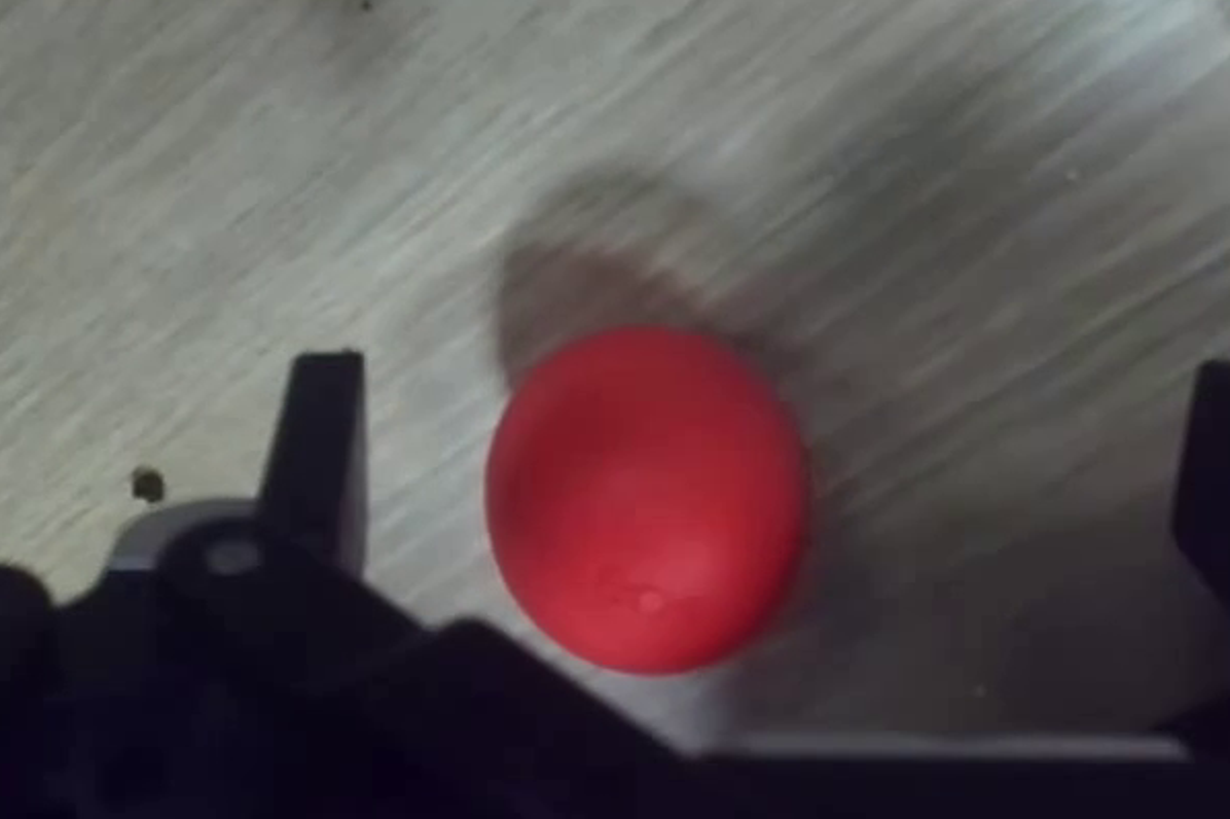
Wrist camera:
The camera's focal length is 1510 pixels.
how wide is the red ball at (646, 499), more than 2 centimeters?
yes
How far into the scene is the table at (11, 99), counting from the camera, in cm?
The camera is separated from the table at (11, 99) by 19 centimeters.
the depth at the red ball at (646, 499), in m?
Relative to the camera, the red ball at (646, 499) sits at a depth of 0.17 meters.
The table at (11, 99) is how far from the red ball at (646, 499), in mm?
The distance from the red ball at (646, 499) to the table at (11, 99) is 96 millimeters.
